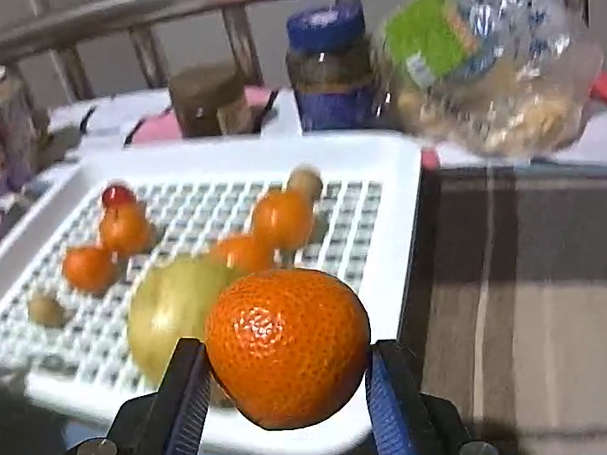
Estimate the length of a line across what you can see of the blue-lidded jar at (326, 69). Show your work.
True size ≈ 6.6 cm
Endpoints: (289, 75), (371, 62)
Size in pixels = √((371 - 289)² + (75 - 62)²) = 83 px
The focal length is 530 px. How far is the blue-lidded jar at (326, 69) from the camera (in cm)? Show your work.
Depth = focal length × true size / size in pixels = 530 × 6.6 / 83 = 42.1 cm
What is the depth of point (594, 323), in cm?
25.0
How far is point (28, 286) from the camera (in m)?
0.379
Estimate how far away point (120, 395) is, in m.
0.244
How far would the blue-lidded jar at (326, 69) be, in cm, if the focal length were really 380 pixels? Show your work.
Depth = focal length × true size / size in pixels = 380 × 6.6 / 83 = 30.2 cm
